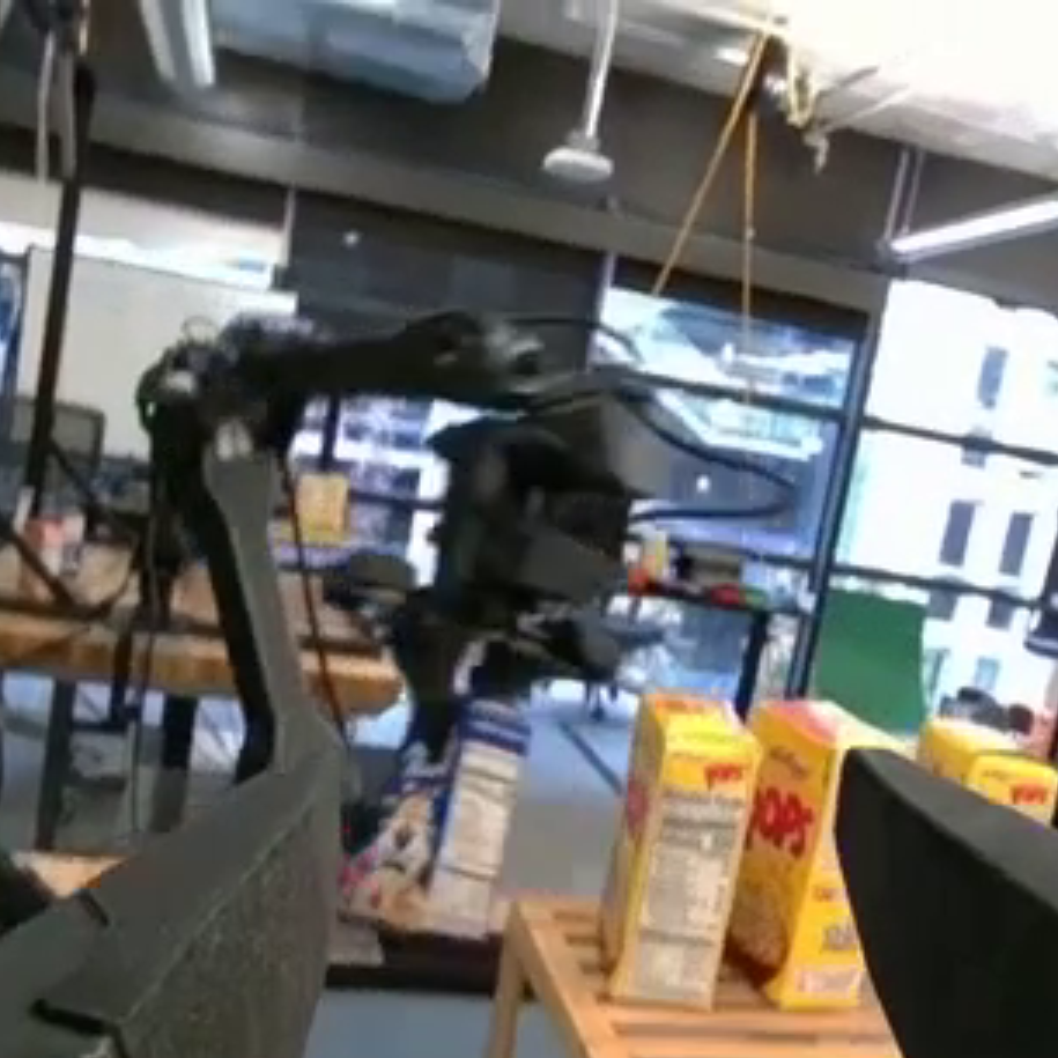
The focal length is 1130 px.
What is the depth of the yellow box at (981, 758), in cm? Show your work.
Physical size ~ 6.9 cm
Edge pixels: (919, 732), (1056, 791)
Size in pixels = sqrt((1056 - 919)**2 + (791 - 732)**2) = 149 px
Depth = focal length * physical size / size in pixels = 1130 * 6.9 / 149 = 52.3 cm
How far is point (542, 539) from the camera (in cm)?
62.8
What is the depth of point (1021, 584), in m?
4.885
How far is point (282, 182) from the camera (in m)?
4.312
